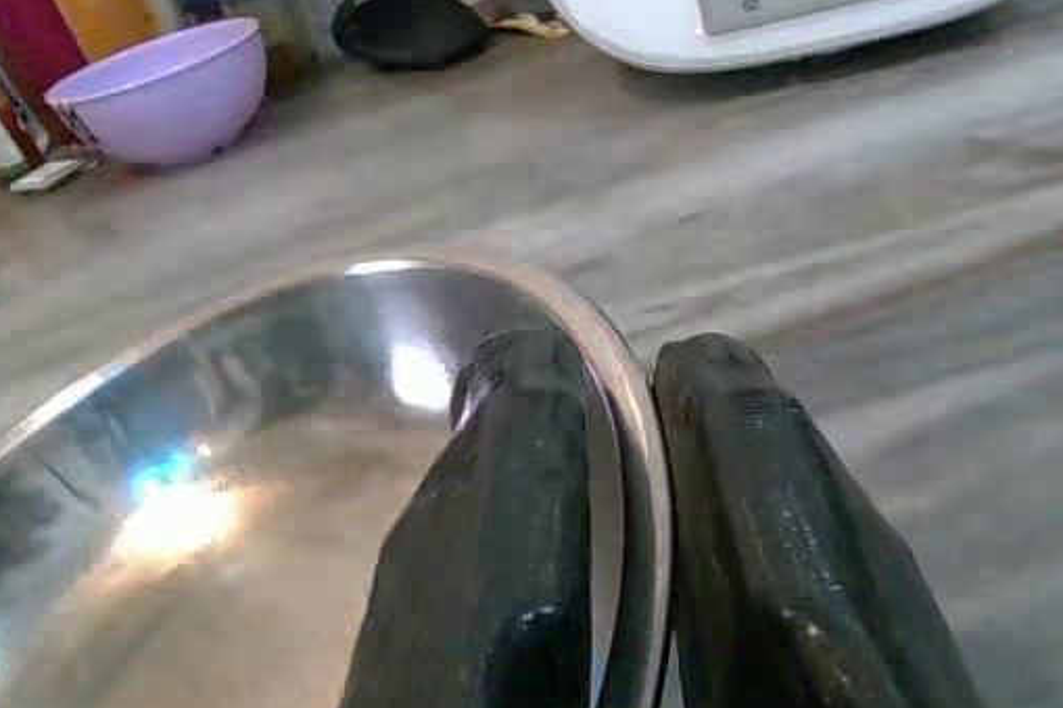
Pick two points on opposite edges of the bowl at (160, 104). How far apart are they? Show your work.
True size ≈ 11.7 cm
Edges: (75, 133), (265, 70)
Size in pixels = √((265 − 75)² + (133 − 70)²) = 200 px
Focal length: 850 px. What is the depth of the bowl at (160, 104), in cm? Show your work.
Distance = focal length × true size ÷ size in pixels = 850 × 11.7 ÷ 200 = 49.7 cm
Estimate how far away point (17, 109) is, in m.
0.604
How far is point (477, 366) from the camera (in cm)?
10.6
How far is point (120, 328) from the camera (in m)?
0.365
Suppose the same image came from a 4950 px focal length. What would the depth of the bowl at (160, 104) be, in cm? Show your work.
Distance = focal length × true size ÷ size in pixels = 4950 × 11.7 ÷ 200 = 289.6 cm
